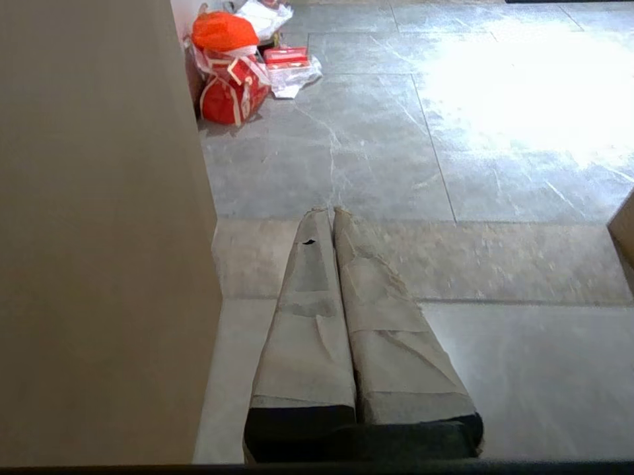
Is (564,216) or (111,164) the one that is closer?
(111,164)

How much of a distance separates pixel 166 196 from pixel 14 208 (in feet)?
0.992

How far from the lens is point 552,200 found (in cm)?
116.7

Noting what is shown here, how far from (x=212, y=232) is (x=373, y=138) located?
61.4 cm

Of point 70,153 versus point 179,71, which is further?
point 179,71

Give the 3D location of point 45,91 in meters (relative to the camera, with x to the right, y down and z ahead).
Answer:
(-0.198, -0.106, 0.301)

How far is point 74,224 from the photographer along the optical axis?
34.1 centimetres

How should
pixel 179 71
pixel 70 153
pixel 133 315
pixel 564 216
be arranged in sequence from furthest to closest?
pixel 564 216, pixel 179 71, pixel 133 315, pixel 70 153

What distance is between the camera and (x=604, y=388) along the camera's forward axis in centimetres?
80.5

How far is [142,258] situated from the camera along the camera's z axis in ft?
1.584

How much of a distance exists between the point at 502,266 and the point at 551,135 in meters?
0.623

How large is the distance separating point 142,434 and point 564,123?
150.2 centimetres

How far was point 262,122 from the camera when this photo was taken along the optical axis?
1420 millimetres

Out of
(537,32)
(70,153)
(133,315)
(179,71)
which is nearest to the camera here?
(70,153)

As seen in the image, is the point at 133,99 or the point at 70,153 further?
the point at 133,99

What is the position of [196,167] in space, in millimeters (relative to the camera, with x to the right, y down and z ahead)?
(-220, -126, 771)

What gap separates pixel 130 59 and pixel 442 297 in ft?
2.452

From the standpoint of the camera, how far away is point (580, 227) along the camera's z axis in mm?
1096

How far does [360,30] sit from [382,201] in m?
1.169

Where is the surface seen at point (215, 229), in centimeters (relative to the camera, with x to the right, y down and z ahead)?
(-25.4, -1.9, 105.9)

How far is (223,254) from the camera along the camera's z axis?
39.85 inches

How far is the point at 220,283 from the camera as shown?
95.4 cm

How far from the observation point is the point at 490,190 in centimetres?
118.9
